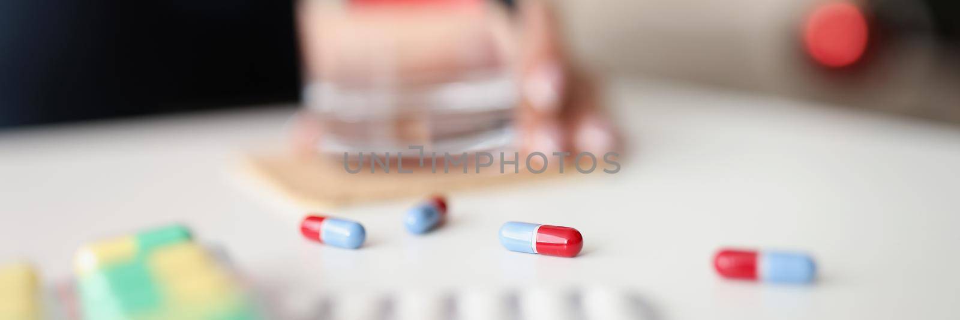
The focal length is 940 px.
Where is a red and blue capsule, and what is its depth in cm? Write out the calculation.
Position in the image: (765, 265)
Edges: (713, 262), (816, 270)
Apparent span = √((816 - 713)² + (270 - 262)²) = 103 px
True span ≈ 2.2 cm
Depth = focal length · true span / apparent span = 940 · 2.2 / 103 = 20.1 cm
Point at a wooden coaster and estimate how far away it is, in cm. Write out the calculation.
Position in the image: (365, 182)
Edges: (244, 168), (558, 174)
Apparent span = √((558 - 244)² + (174 - 168)²) = 314 px
True span ≈ 9.3 cm
Depth = focal length · true span / apparent span = 940 · 9.3 / 314 = 27.8 cm
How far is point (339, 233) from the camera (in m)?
0.226
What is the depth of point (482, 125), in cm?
29.5
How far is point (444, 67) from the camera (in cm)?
29.5
